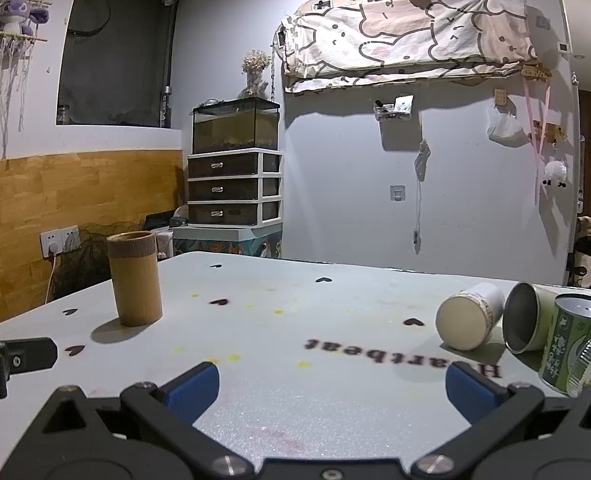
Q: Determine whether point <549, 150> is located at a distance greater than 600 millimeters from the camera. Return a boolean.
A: true
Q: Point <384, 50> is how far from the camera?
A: 1104 millimeters
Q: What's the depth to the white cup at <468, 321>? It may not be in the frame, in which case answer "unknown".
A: 329 millimeters
